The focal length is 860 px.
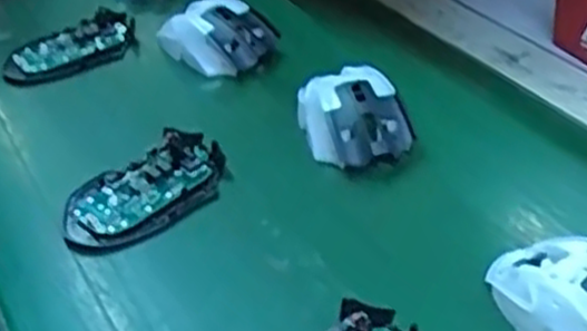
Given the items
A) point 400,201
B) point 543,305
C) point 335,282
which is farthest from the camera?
point 400,201

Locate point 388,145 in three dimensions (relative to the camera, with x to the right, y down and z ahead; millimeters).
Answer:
(62, -13, 564)

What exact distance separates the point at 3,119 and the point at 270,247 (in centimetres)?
26.1

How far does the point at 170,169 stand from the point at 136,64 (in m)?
0.183

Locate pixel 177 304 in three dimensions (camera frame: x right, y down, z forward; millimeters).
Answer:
(-66, 79, 487)

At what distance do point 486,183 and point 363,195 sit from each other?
78 mm

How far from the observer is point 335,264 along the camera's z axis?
1.635 feet

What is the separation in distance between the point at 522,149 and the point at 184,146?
226mm

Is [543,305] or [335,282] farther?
[335,282]

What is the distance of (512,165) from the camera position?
56.4cm

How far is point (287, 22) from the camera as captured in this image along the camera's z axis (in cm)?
71.2

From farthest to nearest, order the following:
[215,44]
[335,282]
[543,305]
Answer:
1. [215,44]
2. [335,282]
3. [543,305]

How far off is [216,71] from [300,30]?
3.38 inches

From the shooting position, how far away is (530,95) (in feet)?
2.060

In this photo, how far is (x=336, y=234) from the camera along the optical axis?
1.709 ft

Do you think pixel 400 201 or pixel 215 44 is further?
pixel 215 44

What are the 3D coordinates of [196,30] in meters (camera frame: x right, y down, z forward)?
(-0.077, -0.107, 0.676)

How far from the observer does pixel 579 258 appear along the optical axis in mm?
450

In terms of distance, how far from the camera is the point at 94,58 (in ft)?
2.294

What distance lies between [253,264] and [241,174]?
8.8cm

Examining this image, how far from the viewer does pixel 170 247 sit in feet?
1.701

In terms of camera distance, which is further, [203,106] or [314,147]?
[203,106]

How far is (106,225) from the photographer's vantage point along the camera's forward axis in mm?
526
